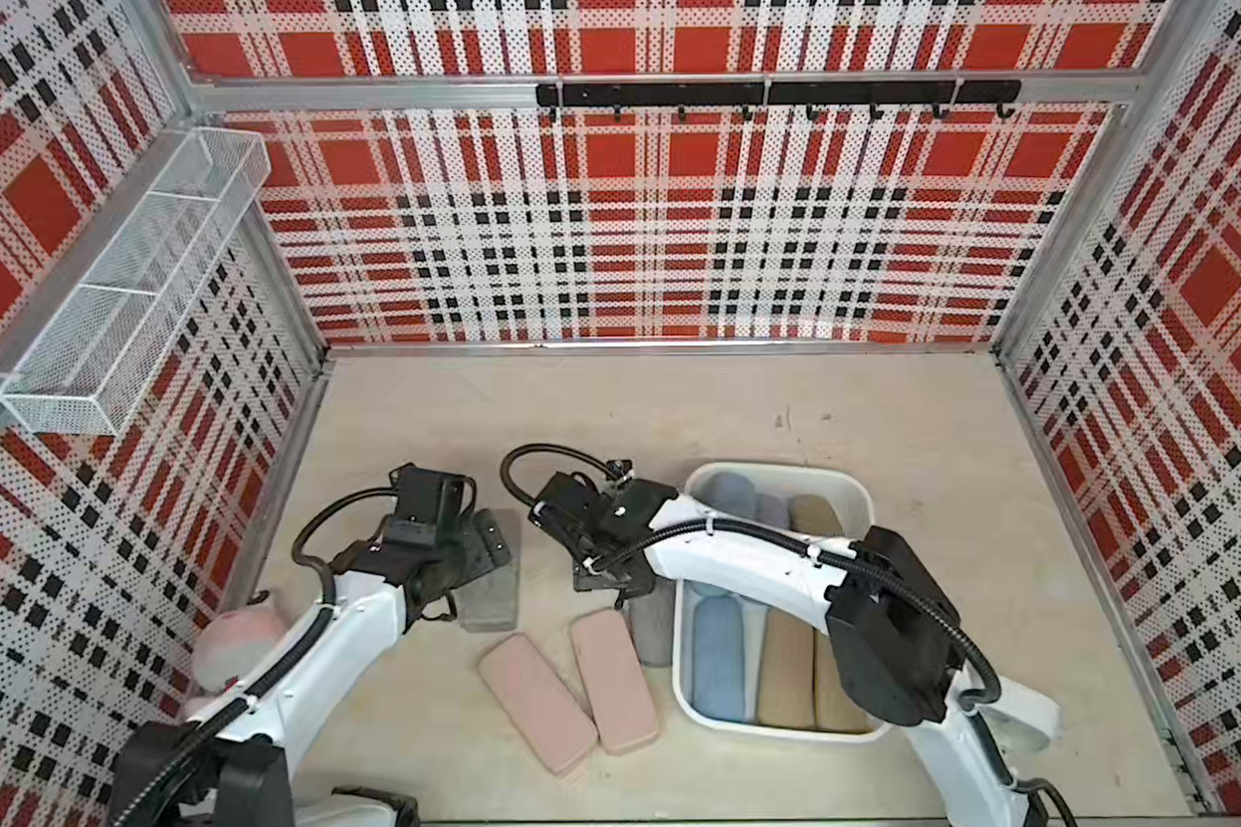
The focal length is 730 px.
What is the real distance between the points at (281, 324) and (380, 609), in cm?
77.2
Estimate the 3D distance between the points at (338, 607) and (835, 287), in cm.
93.5
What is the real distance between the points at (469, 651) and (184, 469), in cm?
43.3
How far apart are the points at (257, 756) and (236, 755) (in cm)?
1.1
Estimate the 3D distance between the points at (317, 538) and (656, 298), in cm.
69.3
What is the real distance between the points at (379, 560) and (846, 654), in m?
0.382
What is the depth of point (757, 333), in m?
1.282
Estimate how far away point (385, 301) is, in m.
1.212
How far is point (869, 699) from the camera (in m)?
0.544
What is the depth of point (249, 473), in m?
1.085
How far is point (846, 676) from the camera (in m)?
0.543
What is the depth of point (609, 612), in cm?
92.8
